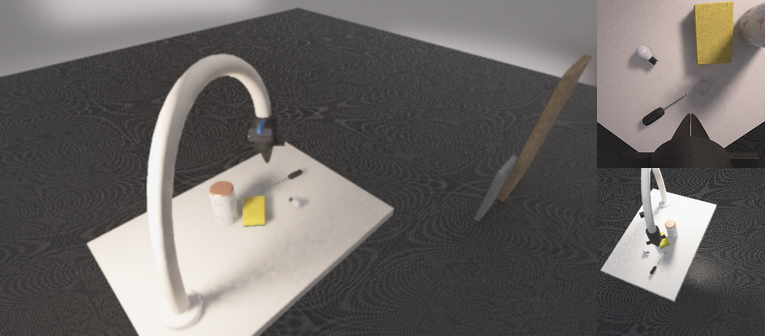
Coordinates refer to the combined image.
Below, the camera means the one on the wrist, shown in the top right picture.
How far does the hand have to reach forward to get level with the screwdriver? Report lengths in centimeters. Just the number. 9.8
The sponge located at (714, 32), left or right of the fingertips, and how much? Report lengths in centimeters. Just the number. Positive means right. +3.9
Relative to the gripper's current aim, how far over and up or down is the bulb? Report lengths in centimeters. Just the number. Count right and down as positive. -8.1, -6.2
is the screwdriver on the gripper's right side no
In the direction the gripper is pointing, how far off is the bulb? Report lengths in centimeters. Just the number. 9.7
